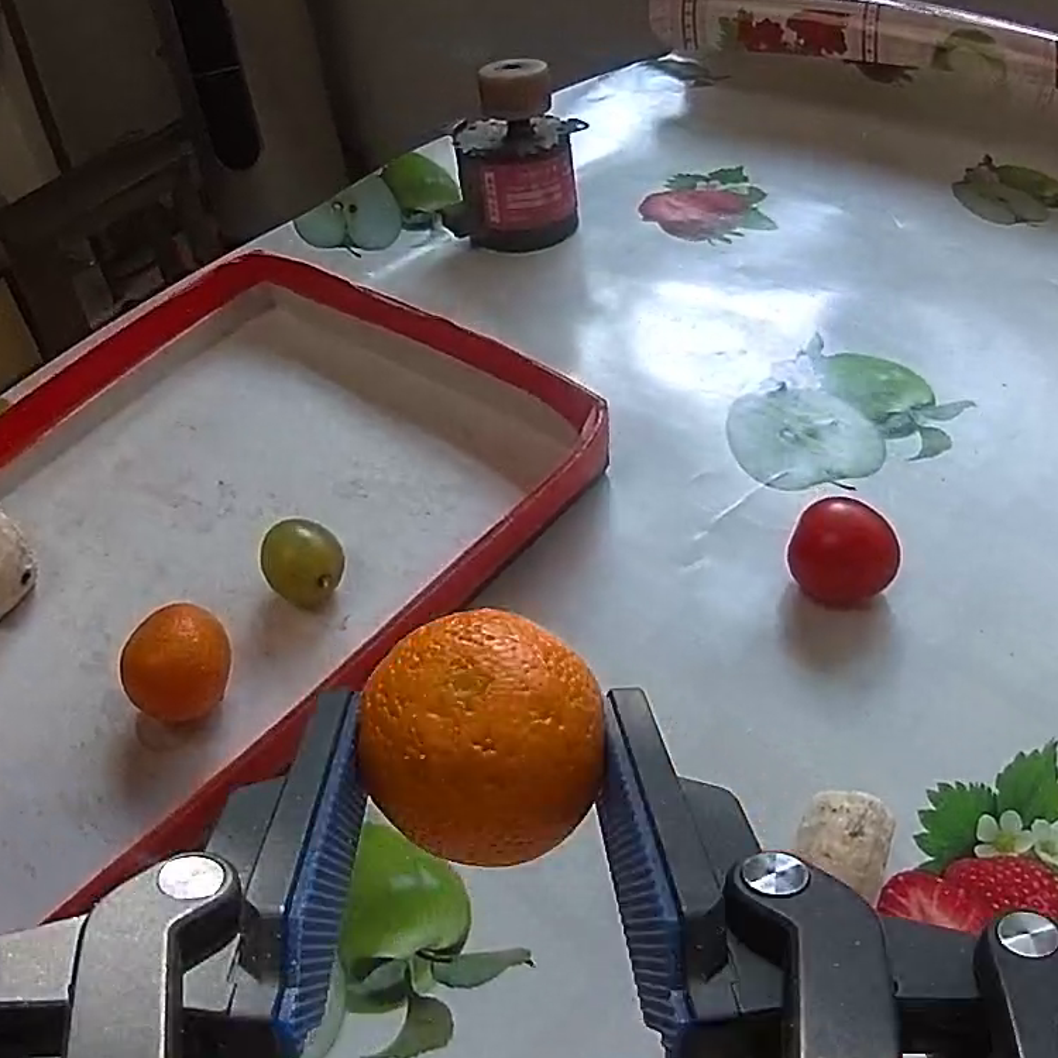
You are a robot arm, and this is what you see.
| width of the orange (cm) | 3 |
| the table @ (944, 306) or the orange nearer camera | orange |
